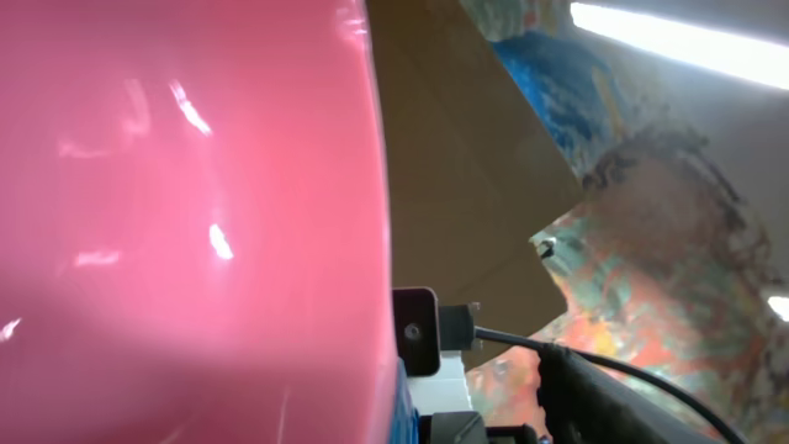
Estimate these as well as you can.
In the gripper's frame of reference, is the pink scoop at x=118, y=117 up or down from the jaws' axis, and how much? Go 43 millimeters up.
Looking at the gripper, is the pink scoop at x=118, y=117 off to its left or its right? Pretty sure it's left.
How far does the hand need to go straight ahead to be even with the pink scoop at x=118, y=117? Still 78 millimeters.
